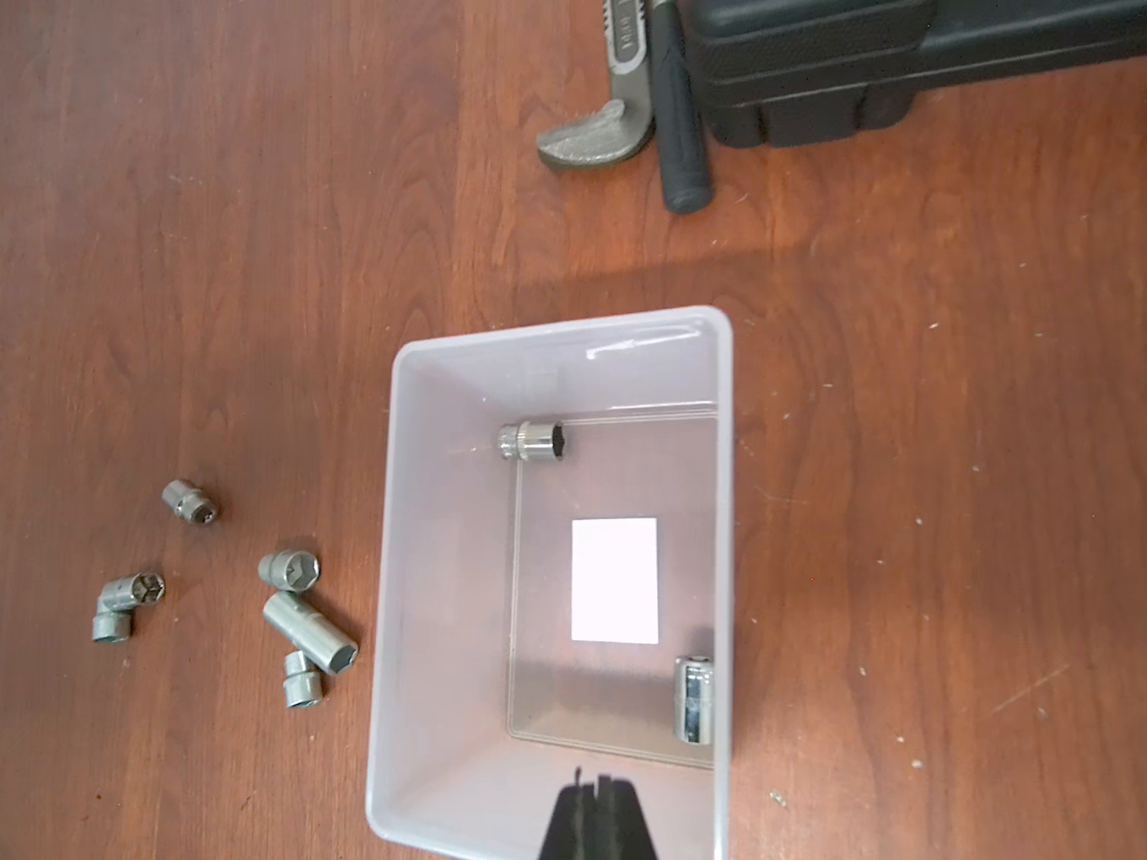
I need the actual distance from the white square at pixel (611, 550) to the translucent storage box at pixel (555, 574), not the on-screen one. Answer in centimetres. Tell me briefly.
That's roughly 2.7 cm.
how wide would u say the white square is
Answer in centimetres. Tell me briefly.
My estimate is 3.4 cm.
The translucent storage box — depth in centimetres? Tell me briefly.
Roughly 23.6 cm.
